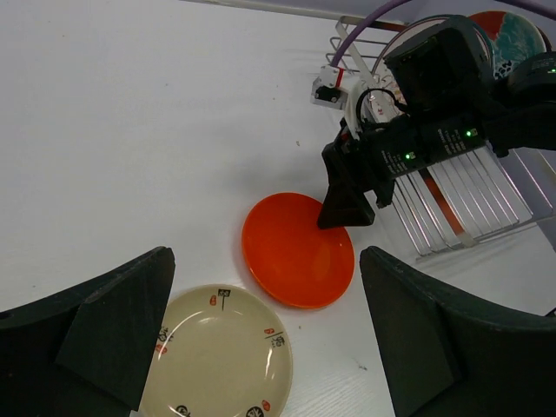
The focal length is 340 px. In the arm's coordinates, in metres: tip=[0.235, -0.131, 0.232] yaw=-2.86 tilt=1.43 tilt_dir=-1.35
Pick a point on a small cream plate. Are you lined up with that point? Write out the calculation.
Small cream plate: pixel (222, 364)
Spot straight below the gripper: (189, 338)
Gap right in the image ≈ 0.035 m
Gap up in the image ≈ -0.022 m
Image right, in the arm's axes = (cos(yaw), sin(yaw)) = (cos(-2.86), sin(-2.86)) = (-0.961, -0.278)
Image up, in the arm's axes = (-sin(yaw), cos(yaw)) = (0.278, -0.961)
Move = gap right * image right + gap up * image up = 0.035 * (-0.961, -0.278) + (-0.022) * (0.278, -0.961) = (-0.040, 0.011) m
Goal = tip + move = (0.235, -0.131) + (-0.040, 0.011) = (0.195, -0.120) m
Length of the move = sqrt((-0.040)^2 + 0.011^2) = 0.041 m
Lined up (within 0.02 m)? 0.041 >= 0.02, so no
